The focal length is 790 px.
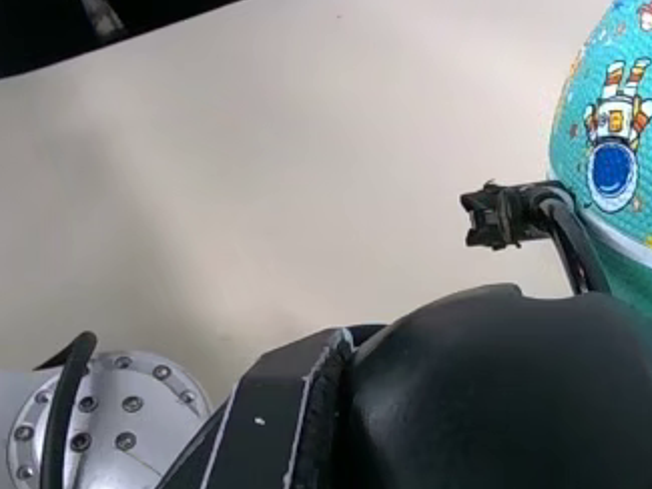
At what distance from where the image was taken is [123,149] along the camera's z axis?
1.741ft

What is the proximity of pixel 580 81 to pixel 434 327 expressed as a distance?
0.534ft

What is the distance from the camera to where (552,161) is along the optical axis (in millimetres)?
230

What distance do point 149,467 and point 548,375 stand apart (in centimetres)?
16.5

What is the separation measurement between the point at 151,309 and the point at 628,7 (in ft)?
0.873

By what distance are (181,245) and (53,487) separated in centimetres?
23.2

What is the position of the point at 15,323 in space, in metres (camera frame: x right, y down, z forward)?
(-0.157, 0.041, 0.414)

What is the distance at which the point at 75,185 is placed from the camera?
51.1cm

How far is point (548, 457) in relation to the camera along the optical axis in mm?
65

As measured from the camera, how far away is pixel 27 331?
0.407 m

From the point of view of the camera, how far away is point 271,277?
38.7cm

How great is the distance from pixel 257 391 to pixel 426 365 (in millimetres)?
16

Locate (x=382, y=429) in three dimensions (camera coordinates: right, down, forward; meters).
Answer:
(0.005, 0.017, 0.072)

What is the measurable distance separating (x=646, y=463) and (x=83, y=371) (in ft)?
0.626

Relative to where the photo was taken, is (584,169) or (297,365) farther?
(584,169)

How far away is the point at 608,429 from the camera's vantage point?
6.7 cm

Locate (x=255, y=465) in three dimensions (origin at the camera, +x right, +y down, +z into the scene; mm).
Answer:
(-6, 19, 66)

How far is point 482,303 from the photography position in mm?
83

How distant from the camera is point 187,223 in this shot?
0.444 meters
